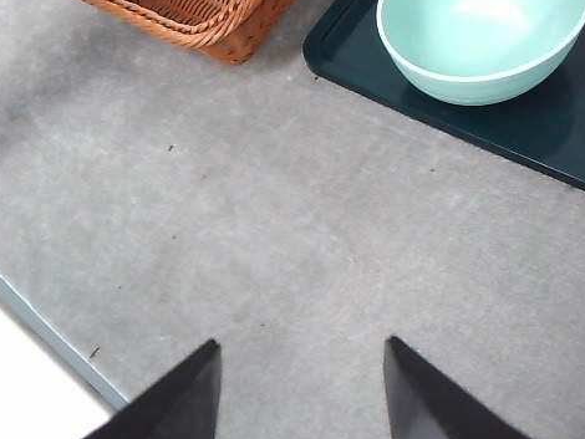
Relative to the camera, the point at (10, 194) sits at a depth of 0.460 m.
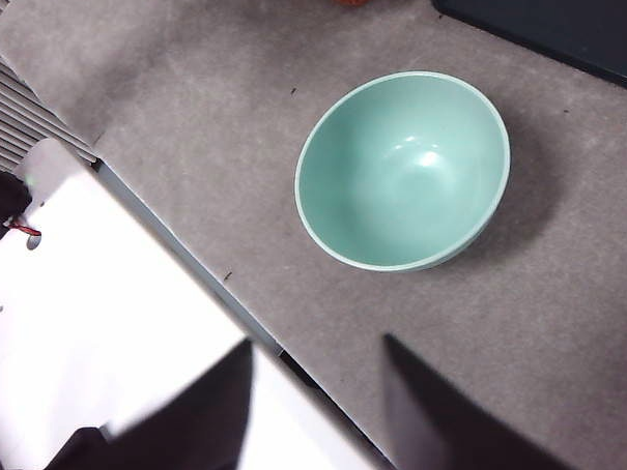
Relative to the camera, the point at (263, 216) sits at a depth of 0.352 m.
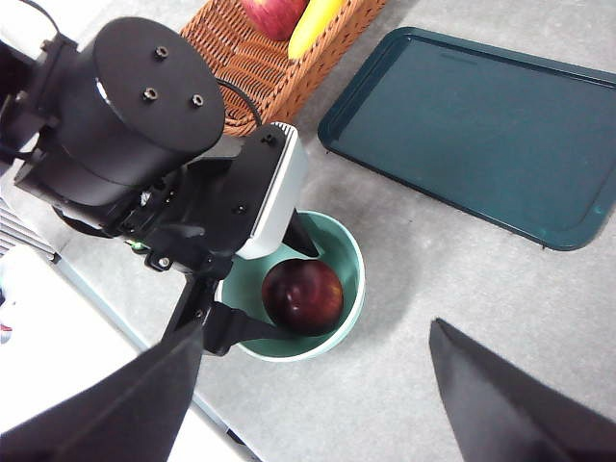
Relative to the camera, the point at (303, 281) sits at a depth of 0.316 m.
